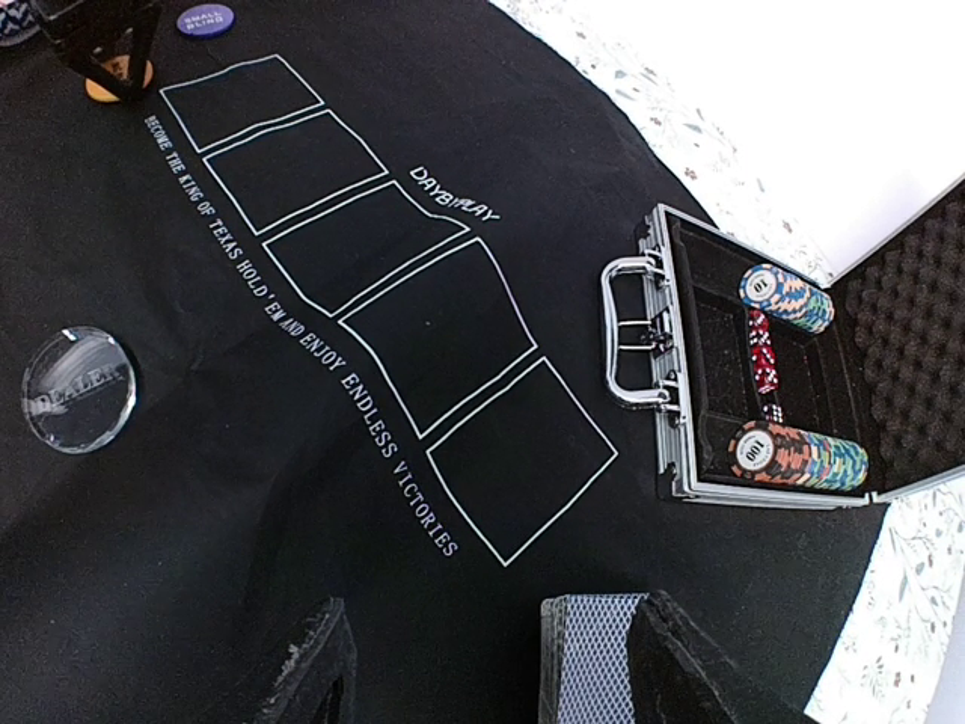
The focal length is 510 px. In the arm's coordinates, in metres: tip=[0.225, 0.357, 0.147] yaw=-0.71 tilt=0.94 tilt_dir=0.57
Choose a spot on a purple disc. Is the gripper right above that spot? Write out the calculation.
Purple disc: pixel (205, 21)
Going straight down, the gripper lands at: (385, 604)
Error right in the image ≈ -0.182 m
Error up in the image ≈ 0.380 m
Image right, in the arm's axes = (cos(yaw), sin(yaw)) = (cos(-0.71), sin(-0.71)) = (0.758, -0.652)
Image up, in the arm's axes = (-sin(yaw), cos(yaw)) = (0.652, 0.758)
Move = error right × image right + error up × image up = -0.182 × (0.758, -0.652) + 0.380 × (0.652, 0.758) = (0.110, 0.407) m
Target = tip + move = (0.225, 0.357) + (0.110, 0.407) = (0.335, 0.764) m
Distance to move = √(0.110² + 0.407²) = 0.422 m
Lined up (within 0.02 m)? 0.422 ≥ 0.02, so no
